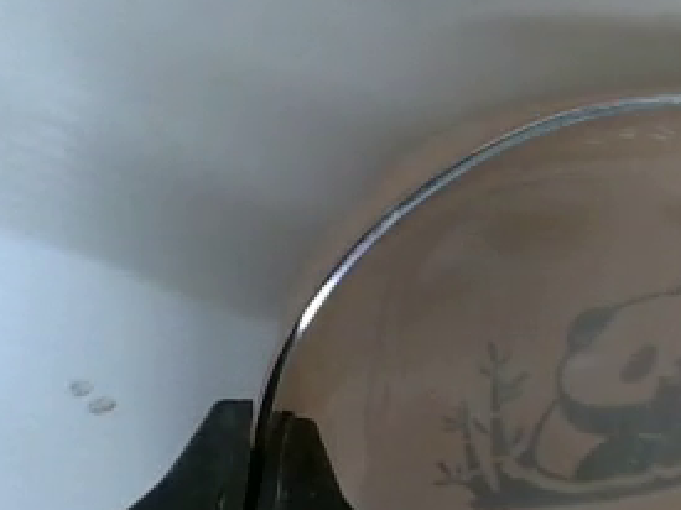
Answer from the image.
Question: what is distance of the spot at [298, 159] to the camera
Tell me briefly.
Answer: Close to 6.1 inches.

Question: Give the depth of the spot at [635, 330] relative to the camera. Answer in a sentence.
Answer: It's 6.9 inches away.

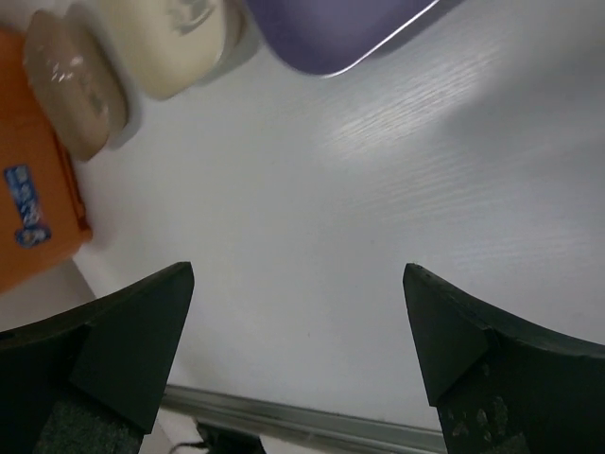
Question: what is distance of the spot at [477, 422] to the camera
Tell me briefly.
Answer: Close to 3.3 inches.

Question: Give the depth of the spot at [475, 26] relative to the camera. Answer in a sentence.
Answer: It's 7.7 inches away.

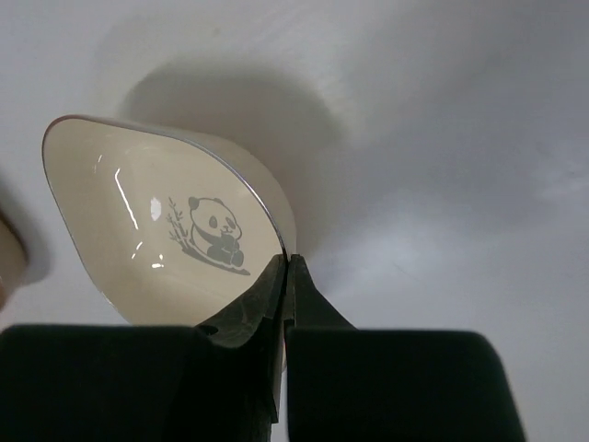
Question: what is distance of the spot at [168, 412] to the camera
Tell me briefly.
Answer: Close to 1.2 inches.

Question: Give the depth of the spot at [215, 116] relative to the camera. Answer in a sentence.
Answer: It's 7.4 inches away.

